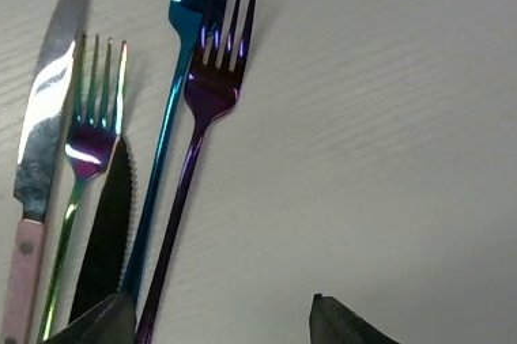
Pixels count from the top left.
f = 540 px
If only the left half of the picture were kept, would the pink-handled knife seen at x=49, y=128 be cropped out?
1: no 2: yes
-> 1: no
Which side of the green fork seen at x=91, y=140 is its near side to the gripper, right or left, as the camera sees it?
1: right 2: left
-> 1: right
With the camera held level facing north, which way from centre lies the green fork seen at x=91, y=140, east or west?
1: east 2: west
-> 2: west
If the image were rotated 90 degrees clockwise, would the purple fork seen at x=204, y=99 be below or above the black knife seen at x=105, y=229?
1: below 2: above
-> 1: below
